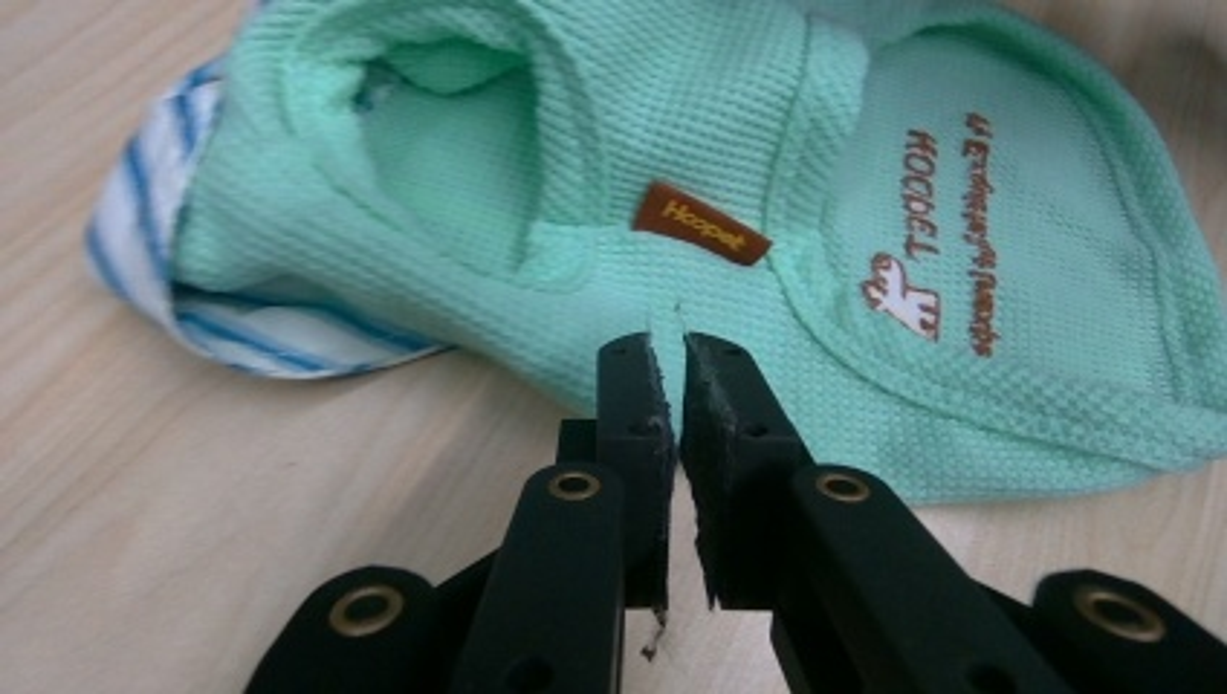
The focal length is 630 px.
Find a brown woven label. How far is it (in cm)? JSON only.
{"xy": [701, 226], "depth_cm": 13.2}
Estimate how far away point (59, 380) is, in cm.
12.4
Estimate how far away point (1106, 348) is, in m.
0.160
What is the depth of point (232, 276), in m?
0.119
